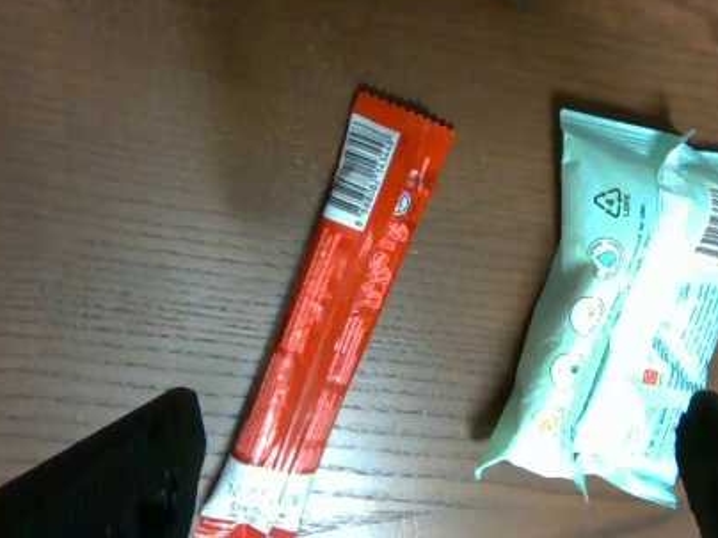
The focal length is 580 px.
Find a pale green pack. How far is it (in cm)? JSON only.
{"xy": [663, 201], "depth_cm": 18.2}
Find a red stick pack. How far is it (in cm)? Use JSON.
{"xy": [398, 141], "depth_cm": 18.0}
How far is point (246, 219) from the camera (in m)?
0.18
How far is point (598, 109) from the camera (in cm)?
19.8
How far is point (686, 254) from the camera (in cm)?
19.0
